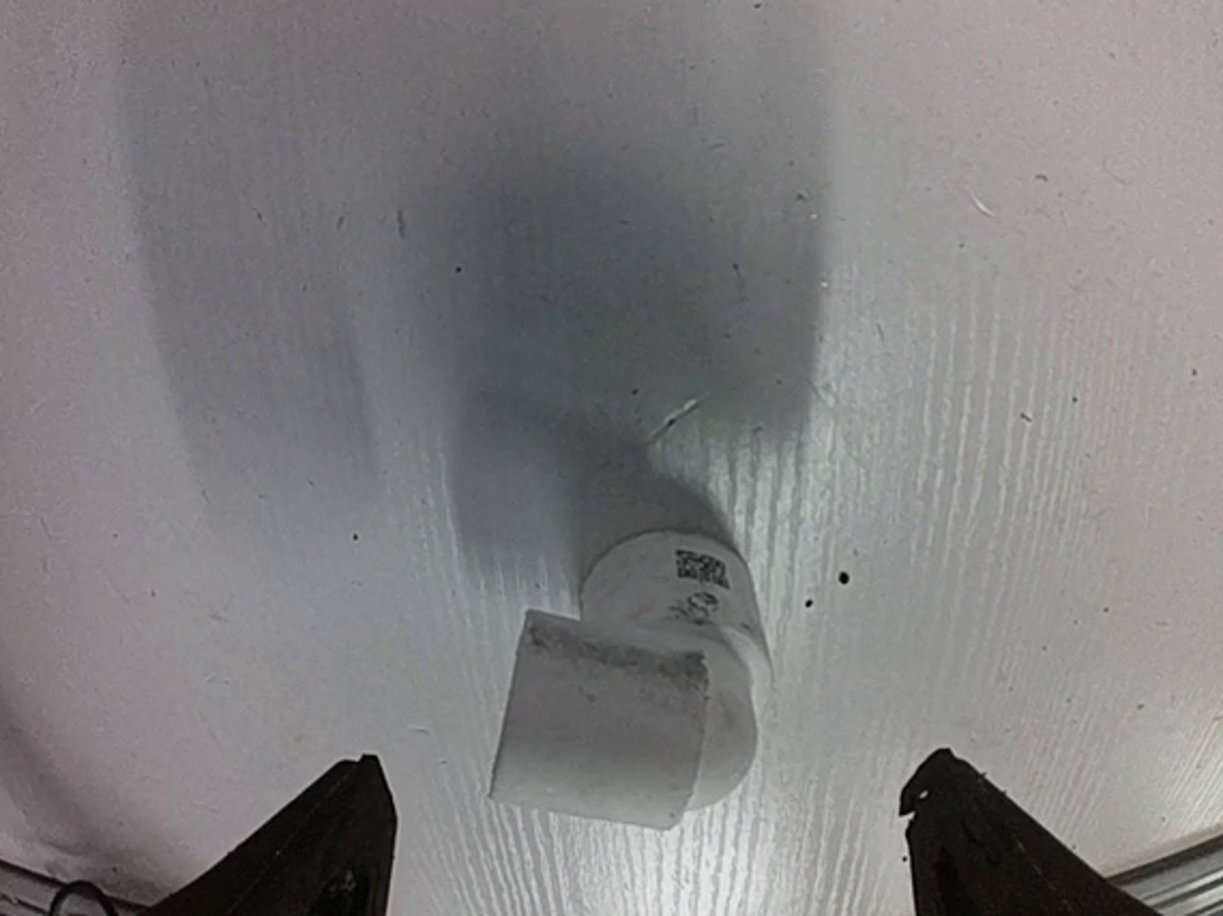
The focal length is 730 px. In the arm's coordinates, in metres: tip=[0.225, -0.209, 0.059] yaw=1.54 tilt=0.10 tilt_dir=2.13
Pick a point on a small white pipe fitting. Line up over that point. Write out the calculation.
Small white pipe fitting: pixel (638, 698)
Where the gripper would land: (658, 756)
Offset right in the picture ≈ -0.002 m
Offset up in the picture ≈ 0.007 m
Picture right, in the arm's axes = (cos(yaw), sin(yaw)) = (cos(1.54), sin(1.54)) = (0.031, 1.000)
Picture up, in the arm's axes = (-sin(yaw), cos(yaw)) = (-1.000, 0.031)
Move = offset right * picture right + offset up * picture up = -0.002 * (0.031, 1.000) + 0.007 * (-1.000, 0.031) = (-0.007, -0.002) m
Target = tip + move = (0.225, -0.209) + (-0.007, -0.002) = (0.218, -0.211) m
Length of the move = sqrt((-0.007)^2 + (-0.002)^2) = 0.007 m
Already lined up (within 0.02 m)? 0.007 < 0.02, so yes
